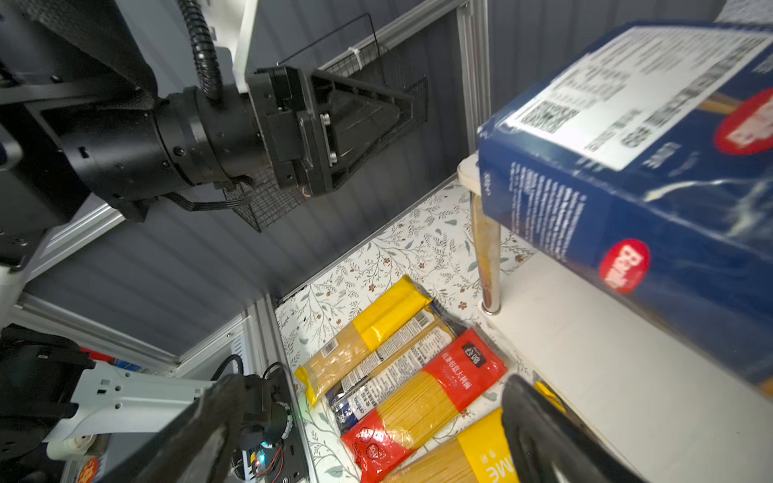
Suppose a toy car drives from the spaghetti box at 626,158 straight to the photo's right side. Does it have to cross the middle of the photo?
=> no
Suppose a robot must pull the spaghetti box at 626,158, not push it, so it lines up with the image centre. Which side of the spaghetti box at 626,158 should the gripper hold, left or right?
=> left
